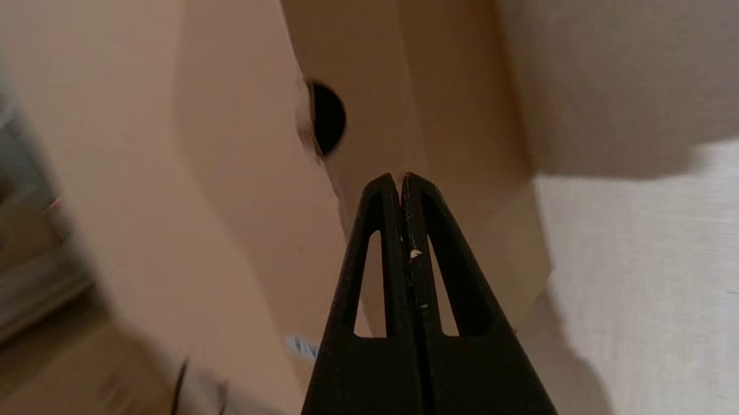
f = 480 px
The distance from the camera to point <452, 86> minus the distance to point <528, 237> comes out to -7 centimeters.
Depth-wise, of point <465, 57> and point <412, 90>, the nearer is point <412, 90>.
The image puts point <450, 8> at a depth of 21 centimeters.
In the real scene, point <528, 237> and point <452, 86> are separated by 11 centimeters, point to point.
